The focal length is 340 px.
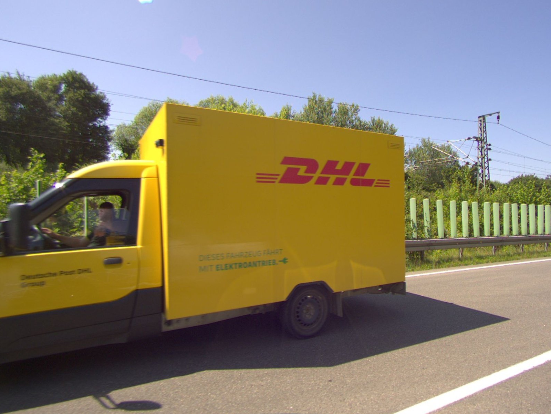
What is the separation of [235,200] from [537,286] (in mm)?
6659

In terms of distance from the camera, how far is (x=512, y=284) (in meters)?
6.78

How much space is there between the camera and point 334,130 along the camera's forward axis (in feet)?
13.6

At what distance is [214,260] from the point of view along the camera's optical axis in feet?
11.6

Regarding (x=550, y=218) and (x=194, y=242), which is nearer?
(x=194, y=242)

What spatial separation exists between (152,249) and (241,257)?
2.98 ft

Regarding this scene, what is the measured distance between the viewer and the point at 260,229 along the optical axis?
369 cm

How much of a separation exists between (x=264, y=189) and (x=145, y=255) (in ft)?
4.45

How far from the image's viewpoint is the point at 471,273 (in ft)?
26.6

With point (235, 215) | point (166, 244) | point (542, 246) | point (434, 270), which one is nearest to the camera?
point (166, 244)

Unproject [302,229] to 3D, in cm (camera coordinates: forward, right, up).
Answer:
(391, 32, -25)

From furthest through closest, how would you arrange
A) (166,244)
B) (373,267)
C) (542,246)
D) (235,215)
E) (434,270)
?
(542,246) → (434,270) → (373,267) → (235,215) → (166,244)

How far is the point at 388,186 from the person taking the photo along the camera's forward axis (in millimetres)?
4556

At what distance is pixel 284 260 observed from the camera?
12.5 ft

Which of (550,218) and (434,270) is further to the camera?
(550,218)

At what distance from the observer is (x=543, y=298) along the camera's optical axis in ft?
18.8

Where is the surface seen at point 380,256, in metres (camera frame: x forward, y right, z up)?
(4.50, 1.41, -0.64)

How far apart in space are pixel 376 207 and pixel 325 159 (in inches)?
39.6

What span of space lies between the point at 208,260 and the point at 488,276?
23.7 feet

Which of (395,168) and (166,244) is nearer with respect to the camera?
(166,244)

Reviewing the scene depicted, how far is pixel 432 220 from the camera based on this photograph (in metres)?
5.01

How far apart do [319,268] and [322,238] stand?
345mm

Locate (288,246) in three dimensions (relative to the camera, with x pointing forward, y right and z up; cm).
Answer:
(382, 14, -42)
